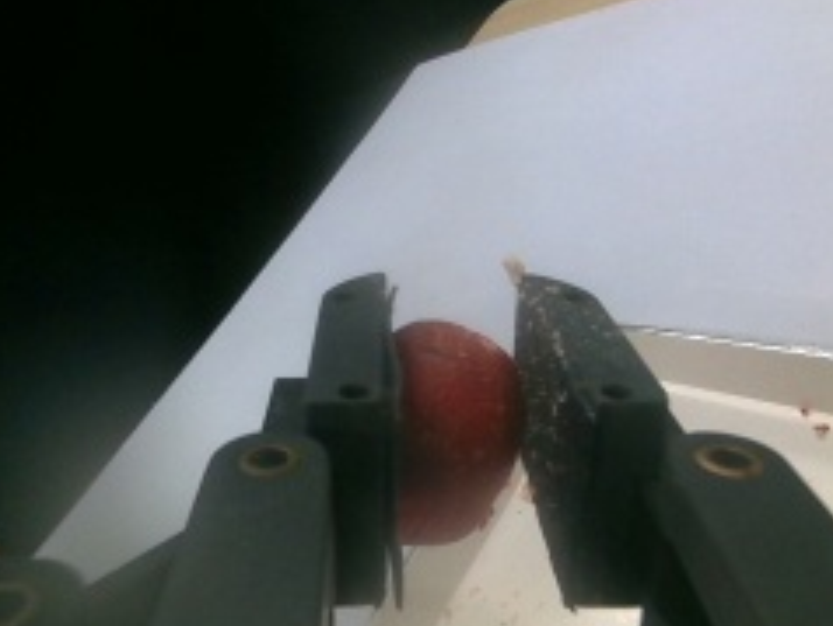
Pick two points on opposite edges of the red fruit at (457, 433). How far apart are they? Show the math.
Real span ≈ 2.7 cm
Edge pixels: (455, 326), (459, 535)
Apparent span = √((459 − 455)² + (535 − 326)²) = 209 px
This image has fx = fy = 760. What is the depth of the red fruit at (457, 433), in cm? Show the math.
Distance = focal length × real span ÷ apparent span = 760 × 2.7 ÷ 209 = 9.8 cm
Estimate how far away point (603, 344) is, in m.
0.084
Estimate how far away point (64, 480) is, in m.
1.102
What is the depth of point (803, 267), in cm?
23.0
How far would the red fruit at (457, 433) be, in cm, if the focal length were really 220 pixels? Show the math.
Distance = focal length × real span ÷ apparent span = 220 × 2.7 ÷ 209 = 2.8 cm
